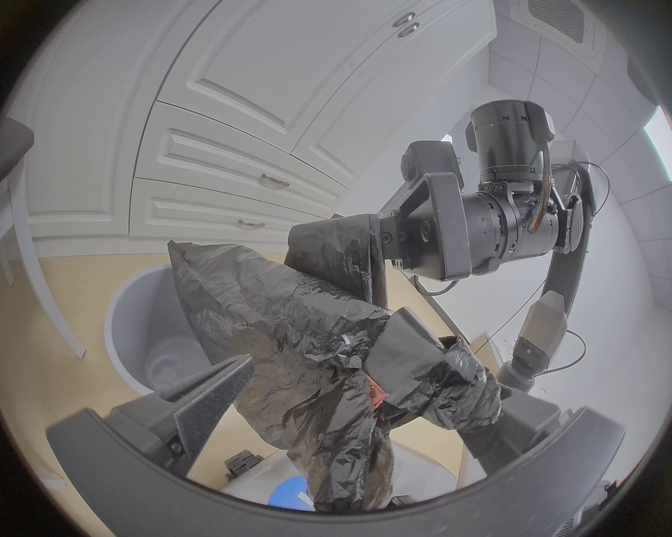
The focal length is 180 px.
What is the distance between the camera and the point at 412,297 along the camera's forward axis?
1827 millimetres

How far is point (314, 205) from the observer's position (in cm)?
76.1

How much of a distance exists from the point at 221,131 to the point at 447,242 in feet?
1.72

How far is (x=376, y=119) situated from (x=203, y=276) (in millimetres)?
761

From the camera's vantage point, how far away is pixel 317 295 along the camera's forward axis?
102 mm

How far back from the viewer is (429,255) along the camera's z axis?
0.08 m

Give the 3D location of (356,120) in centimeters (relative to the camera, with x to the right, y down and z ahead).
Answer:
(7.6, -52.8, 52.6)

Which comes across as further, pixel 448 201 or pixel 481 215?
pixel 481 215

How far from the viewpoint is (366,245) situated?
0.335 feet

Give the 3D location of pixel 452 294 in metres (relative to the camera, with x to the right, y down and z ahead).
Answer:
(1.364, 0.295, 1.885)

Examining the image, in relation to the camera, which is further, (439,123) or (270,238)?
(439,123)

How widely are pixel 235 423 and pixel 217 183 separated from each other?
62.1 centimetres

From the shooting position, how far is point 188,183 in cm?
36.9

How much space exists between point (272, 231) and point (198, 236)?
29.5cm

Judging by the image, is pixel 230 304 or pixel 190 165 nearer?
pixel 230 304

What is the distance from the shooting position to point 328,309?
0.307ft

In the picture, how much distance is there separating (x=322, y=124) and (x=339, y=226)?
1.874ft

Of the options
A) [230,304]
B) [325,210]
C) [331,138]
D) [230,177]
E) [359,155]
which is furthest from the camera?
[325,210]

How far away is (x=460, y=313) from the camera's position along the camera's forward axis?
180.7cm

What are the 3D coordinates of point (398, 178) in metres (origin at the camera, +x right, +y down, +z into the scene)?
(0.788, -1.136, 2.062)

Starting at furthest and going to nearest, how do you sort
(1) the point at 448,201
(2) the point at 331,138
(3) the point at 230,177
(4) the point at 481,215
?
1. (2) the point at 331,138
2. (3) the point at 230,177
3. (4) the point at 481,215
4. (1) the point at 448,201

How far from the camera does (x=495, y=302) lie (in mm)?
1577

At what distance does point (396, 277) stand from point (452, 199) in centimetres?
199.6
